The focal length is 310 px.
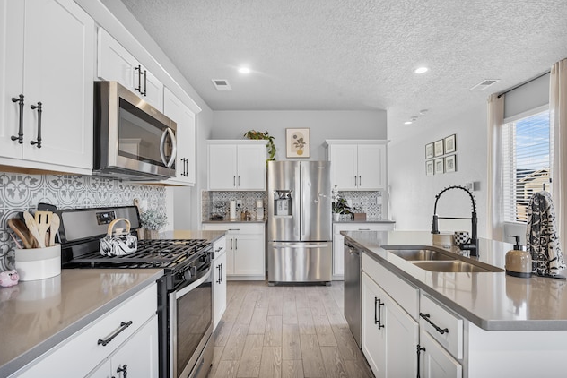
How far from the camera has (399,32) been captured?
2.67 meters

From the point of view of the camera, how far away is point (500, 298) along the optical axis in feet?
3.38

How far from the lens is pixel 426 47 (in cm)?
293

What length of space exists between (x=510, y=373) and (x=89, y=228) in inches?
81.6

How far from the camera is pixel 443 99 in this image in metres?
4.56

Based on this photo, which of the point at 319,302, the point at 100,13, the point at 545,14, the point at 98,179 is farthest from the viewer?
the point at 319,302

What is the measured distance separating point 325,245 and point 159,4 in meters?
3.31

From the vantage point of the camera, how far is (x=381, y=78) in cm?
372

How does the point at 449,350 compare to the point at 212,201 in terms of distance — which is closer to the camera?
the point at 449,350

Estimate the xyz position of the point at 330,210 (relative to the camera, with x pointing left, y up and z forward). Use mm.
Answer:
(-658, -294, 4318)

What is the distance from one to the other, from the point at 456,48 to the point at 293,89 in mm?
1878

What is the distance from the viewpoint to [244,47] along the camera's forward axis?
292 cm

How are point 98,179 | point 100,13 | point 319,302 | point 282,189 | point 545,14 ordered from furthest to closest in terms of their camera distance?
1. point 282,189
2. point 319,302
3. point 545,14
4. point 98,179
5. point 100,13

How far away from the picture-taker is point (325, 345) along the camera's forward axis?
2.57m

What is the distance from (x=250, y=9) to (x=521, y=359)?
8.32ft

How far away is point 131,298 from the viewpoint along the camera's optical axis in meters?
1.16

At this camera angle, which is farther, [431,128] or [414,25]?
[431,128]

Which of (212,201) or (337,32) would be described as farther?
(212,201)

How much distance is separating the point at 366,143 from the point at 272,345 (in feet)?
10.7

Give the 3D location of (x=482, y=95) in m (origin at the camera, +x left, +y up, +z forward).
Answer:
(-2.81, 1.32, 4.38)

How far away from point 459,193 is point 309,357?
4.47 meters

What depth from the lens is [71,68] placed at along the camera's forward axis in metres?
1.31

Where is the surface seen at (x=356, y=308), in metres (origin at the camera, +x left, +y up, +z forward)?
(-0.58, -0.96, 2.47)
